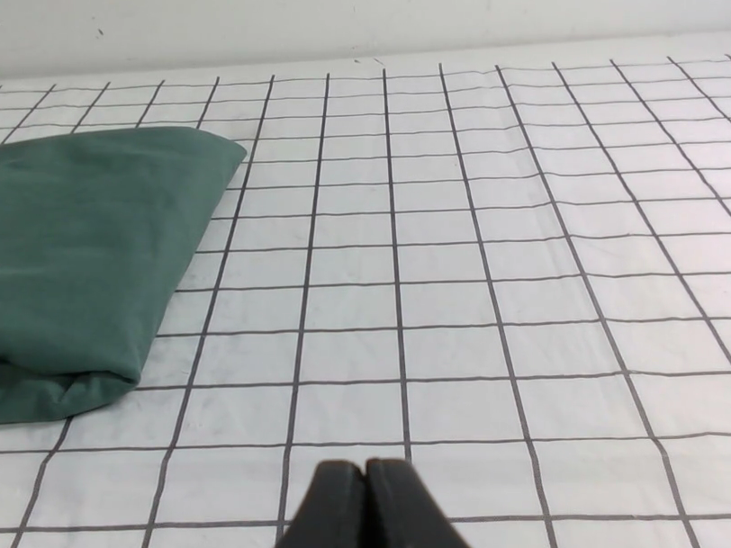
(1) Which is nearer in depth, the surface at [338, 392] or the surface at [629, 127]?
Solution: The surface at [338, 392]
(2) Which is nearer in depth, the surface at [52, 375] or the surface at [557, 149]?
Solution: The surface at [52, 375]
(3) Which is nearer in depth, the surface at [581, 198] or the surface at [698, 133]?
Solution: The surface at [581, 198]
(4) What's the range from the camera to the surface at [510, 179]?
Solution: About 51.5cm
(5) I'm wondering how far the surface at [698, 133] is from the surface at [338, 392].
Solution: About 35.9cm
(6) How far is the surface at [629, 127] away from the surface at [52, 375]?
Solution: About 42.4cm
